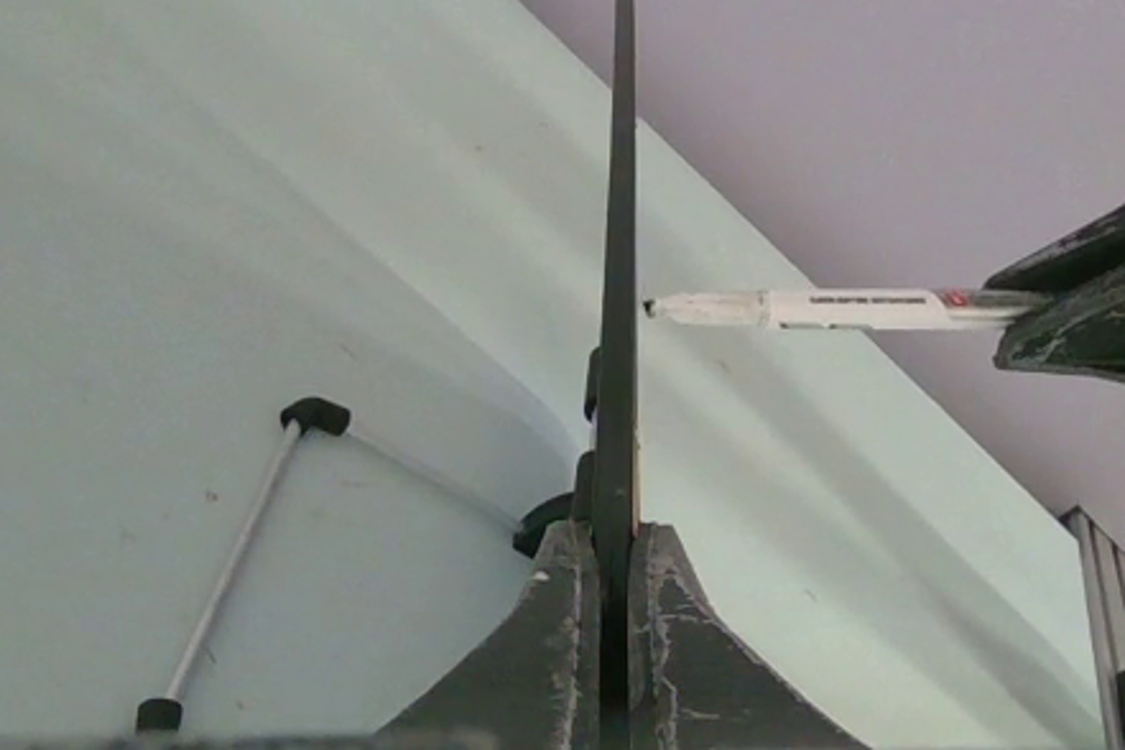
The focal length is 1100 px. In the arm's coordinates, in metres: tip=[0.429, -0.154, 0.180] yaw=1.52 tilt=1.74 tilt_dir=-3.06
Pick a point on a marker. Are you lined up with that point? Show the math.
Marker: pixel (774, 307)
Going straight down, the gripper lands: below the image
Offset right in the image ≈ 0.056 m
Offset up in the image ≈ 0.130 m
Image right, in the arm's axes = (cos(yaw), sin(yaw)) = (cos(1.52), sin(1.52)) = (0.051, 0.999)
Image up, in the arm's axes = (-sin(yaw), cos(yaw)) = (-0.999, 0.051)
Move = offset right * image right + offset up * image up = 0.056 * (0.051, 0.999) + 0.130 * (-0.999, 0.051) = (-0.127, 0.063) m
Target = tip + move = (0.429, -0.154) + (-0.127, 0.063) = (0.302, -0.091) m
Length of the move = sqrt((-0.127)^2 + 0.063^2) = 0.142 m
Lined up (within 0.02 m)? 0.142 >= 0.02, so no
